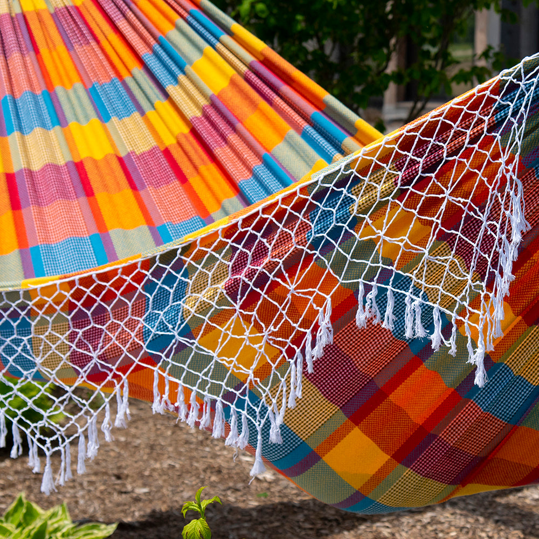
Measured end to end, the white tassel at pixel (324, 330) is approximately 9 cm.
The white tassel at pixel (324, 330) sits 148 cm from the camera.
